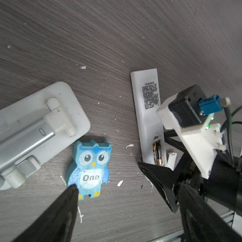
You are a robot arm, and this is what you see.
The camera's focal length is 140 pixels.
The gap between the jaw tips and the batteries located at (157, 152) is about 15.6 cm.
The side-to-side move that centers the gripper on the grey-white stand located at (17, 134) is 10.1 cm to the left.
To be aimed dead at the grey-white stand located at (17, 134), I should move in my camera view up.
